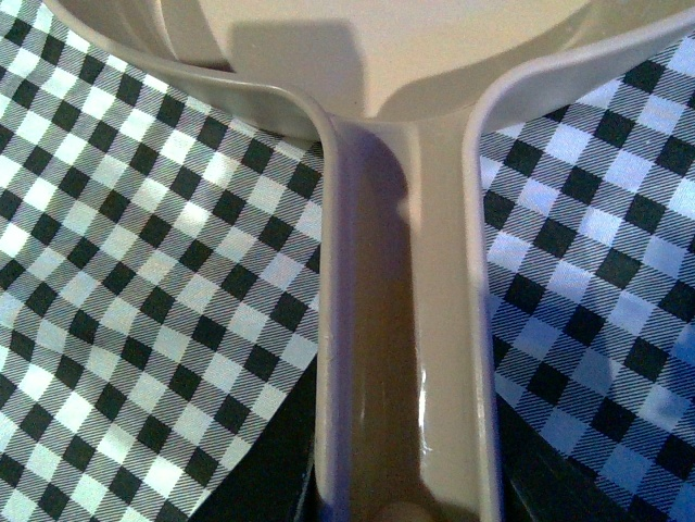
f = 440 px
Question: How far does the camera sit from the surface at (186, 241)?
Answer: 153 millimeters

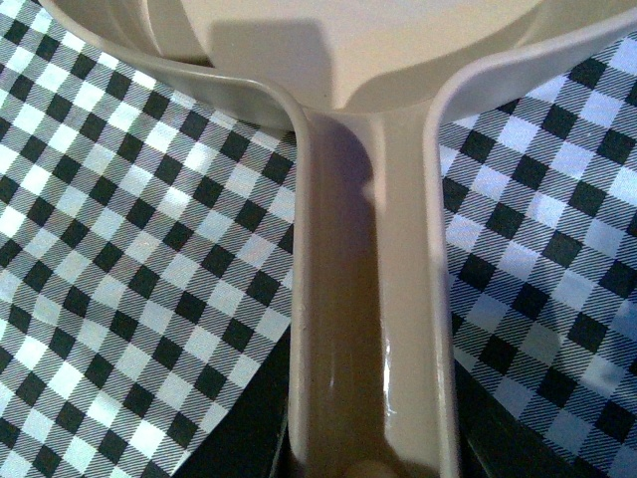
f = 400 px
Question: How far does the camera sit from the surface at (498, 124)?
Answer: 139 millimeters

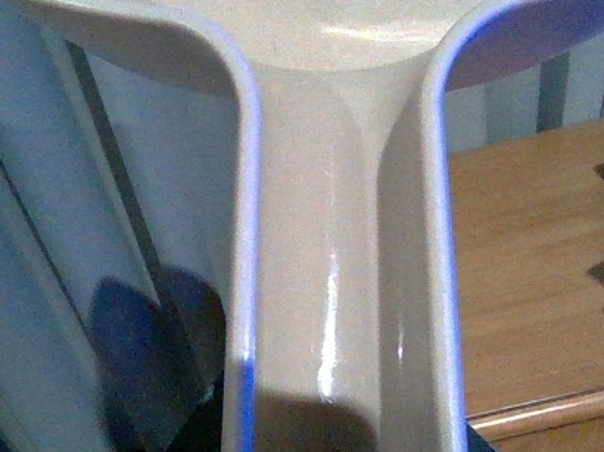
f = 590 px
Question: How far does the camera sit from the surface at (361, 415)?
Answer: 86 millimeters

